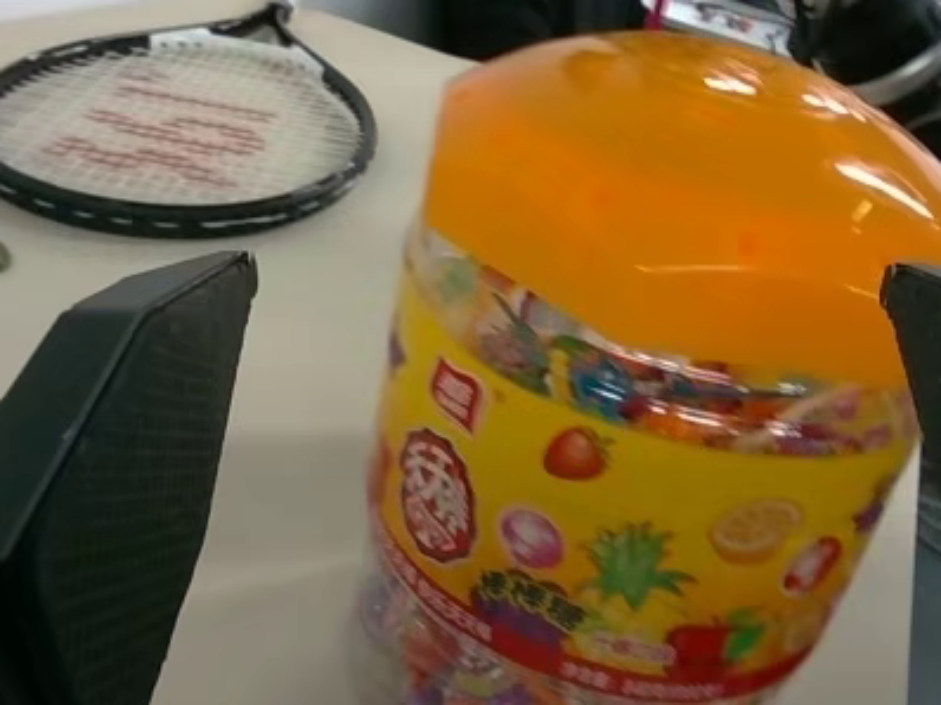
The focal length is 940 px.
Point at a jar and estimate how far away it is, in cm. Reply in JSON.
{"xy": [665, 370], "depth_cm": 17.9}
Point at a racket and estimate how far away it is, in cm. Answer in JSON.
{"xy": [169, 128], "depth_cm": 62.5}
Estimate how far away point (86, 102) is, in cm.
63.6
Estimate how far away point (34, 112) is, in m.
0.601
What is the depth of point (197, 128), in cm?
63.6
